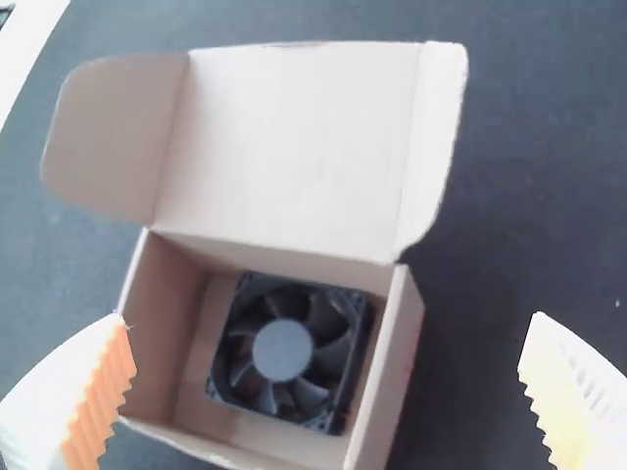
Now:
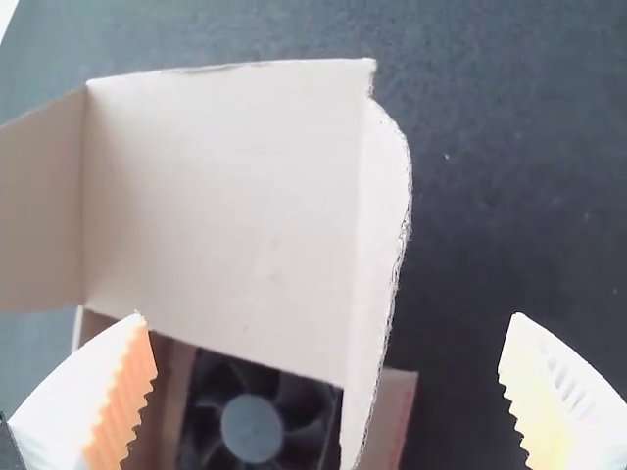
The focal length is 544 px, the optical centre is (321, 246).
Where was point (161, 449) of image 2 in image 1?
[179, 393]
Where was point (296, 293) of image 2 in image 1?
[353, 194]
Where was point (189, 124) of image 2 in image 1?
[276, 82]
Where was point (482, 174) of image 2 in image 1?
[474, 165]
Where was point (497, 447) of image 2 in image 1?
[492, 371]
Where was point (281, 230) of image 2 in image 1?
[345, 151]
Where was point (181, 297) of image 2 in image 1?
[252, 207]
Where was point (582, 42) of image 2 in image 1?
[552, 76]
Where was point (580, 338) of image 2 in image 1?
[555, 281]
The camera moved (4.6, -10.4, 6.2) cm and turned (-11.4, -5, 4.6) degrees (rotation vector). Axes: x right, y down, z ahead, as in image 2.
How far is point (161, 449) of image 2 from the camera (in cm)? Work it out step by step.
In image 1: (179, 393)
Lens distortion: too large to triangulate
Depth ≈ 34.0 cm
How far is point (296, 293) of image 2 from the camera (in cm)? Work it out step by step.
In image 1: (353, 194)
Lens distortion: small
Without the rotation = (353, 194) rotated by (11.4, 5, -4.6) degrees = (394, 76)
Parallax in y = 76 - 293 = -217 px
Pixels from centre = 76 - 246 = -170 px
Depth = (focal length · move down - pixels from centre · move ahead) / parallax = (544 · (-10.4) - (-170) · 6.2) / (-217) = (-5657.6 - (-1054)) / (-217) = -4603.6 / (-217) = 21.2 cm
